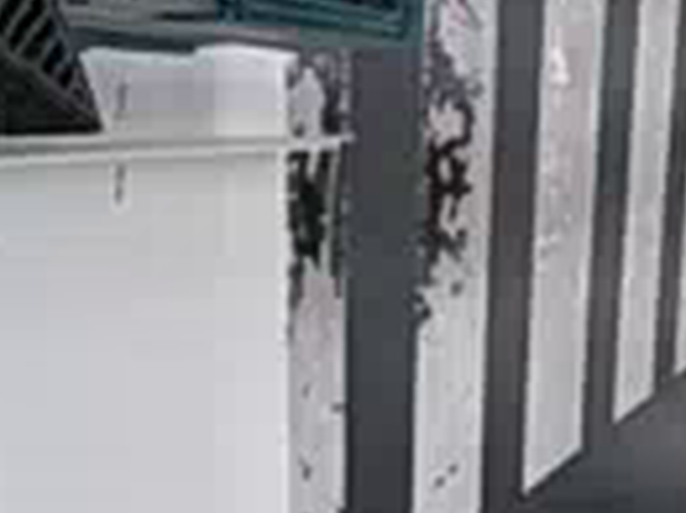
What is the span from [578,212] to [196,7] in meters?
3.267

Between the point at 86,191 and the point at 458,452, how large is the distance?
7.844ft

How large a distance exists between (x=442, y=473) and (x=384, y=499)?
299 mm

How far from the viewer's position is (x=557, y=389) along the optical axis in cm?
348.2

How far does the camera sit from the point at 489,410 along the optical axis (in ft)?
9.821

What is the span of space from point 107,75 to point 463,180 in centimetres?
223.3

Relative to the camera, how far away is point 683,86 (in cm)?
458.0

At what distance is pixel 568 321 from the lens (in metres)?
3.526

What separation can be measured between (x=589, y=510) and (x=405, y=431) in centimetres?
163.0

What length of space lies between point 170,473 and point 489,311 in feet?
7.891

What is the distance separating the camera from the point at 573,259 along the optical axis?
3.511 metres

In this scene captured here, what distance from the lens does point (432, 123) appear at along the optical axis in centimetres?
256.9

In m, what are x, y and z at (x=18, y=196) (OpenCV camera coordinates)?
(-0.130, -0.023, 0.489)

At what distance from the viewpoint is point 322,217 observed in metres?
2.172

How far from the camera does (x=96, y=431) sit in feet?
1.746

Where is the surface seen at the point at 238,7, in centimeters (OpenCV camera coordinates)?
(-2.9, -7.1, 34.6)

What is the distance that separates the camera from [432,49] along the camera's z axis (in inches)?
100.06

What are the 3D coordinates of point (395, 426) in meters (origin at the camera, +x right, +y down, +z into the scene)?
(0.120, 0.378, 2.498)
